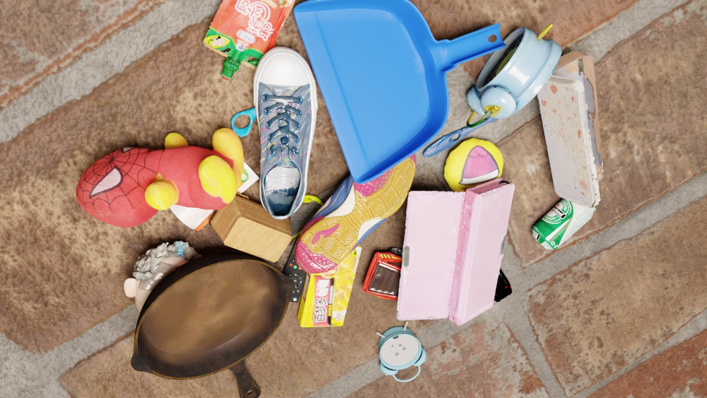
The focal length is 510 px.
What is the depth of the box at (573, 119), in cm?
75.3
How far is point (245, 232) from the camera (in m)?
0.706
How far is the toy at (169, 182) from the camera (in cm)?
65.7
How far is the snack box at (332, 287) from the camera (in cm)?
82.2
